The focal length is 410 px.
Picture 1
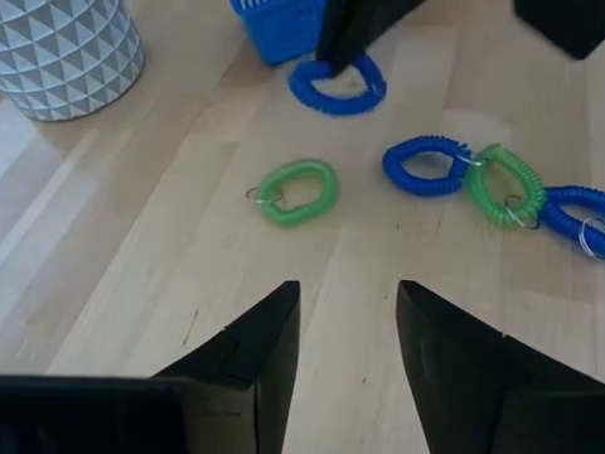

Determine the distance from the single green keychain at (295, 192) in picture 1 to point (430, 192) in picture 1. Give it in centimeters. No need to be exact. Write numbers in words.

nine centimetres

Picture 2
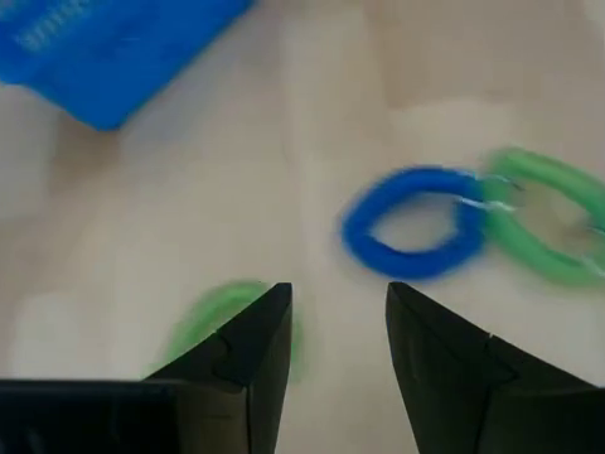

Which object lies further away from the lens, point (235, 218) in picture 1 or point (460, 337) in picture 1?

point (235, 218) in picture 1

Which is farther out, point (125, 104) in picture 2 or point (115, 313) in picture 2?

point (125, 104) in picture 2

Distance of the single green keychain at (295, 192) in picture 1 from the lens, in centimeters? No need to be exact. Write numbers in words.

twenty-eight centimetres

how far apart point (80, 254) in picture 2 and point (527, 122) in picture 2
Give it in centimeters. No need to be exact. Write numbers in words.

twenty-one centimetres

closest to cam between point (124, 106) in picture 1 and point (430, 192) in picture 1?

point (430, 192) in picture 1

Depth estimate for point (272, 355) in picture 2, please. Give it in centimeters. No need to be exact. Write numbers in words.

seven centimetres

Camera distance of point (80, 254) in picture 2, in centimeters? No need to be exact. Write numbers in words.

twenty centimetres

